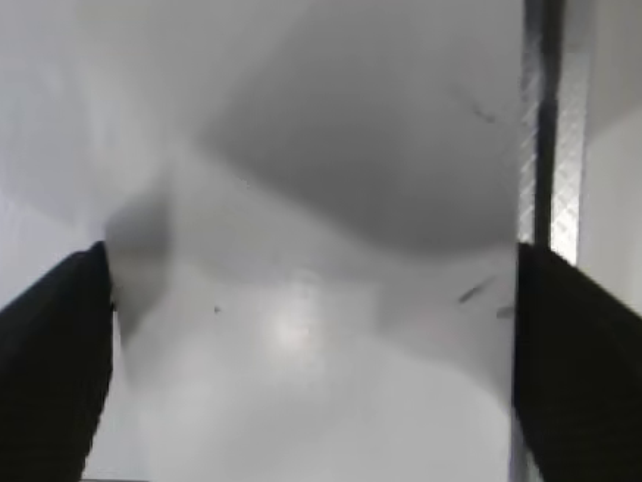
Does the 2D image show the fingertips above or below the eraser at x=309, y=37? Below.
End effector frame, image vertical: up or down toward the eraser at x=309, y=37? Up.
